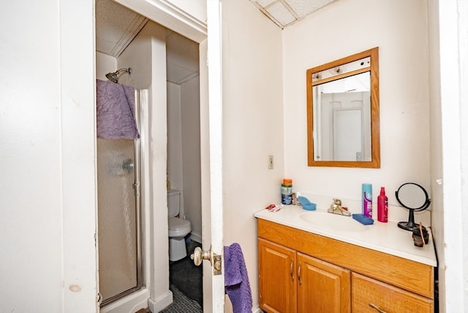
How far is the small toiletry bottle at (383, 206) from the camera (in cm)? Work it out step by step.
Opposite edges: (383, 186), (382, 222)
Real span: about 22.4 cm
Span in pixels = sqrt((383 - 382)^2 + (222 - 186)^2) = 36 px
Focal length: about 190 px
Distance = focal length * real span / span in pixels = 190 * 22.4 / 36 = 118.2 cm
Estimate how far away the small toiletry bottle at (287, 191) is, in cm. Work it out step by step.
Opposite edges: (286, 178), (286, 204)
Real span: about 22.4 cm
Span in pixels = 204 - 178 = 26 px
Distance = focal length * real span / span in pixels = 190 * 22.4 / 26 = 163.7 cm
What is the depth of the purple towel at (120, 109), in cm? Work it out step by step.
Opposite edges: (117, 83), (117, 139)
Real span: about 33.4 cm
Span in pixels = 139 - 83 = 56 px
Distance = focal length * real span / span in pixels = 190 * 33.4 / 56 = 113.3 cm
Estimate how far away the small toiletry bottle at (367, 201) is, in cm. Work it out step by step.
Opposite edges: (367, 183), (366, 216)
Real span: about 22.0 cm
Span in pixels = sqrt((367 - 366)^2 + (216 - 183)^2) = 33 px
Distance = focal length * real span / span in pixels = 190 * 22.0 / 33 = 126.7 cm
